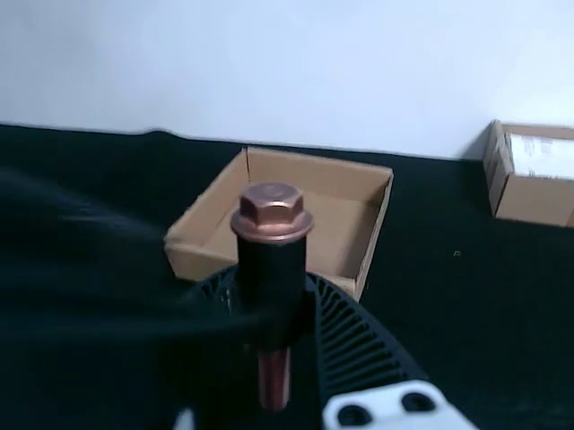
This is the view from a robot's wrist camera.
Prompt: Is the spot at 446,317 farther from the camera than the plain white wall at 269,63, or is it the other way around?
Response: The plain white wall at 269,63 lies farther out.

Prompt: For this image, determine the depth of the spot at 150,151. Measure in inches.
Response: 20.4 in.

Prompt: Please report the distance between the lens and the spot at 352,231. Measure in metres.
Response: Close to 0.380 m.

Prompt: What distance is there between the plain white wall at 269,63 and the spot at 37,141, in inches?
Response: It comes to 13.8 in.

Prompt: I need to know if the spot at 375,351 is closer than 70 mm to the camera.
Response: no

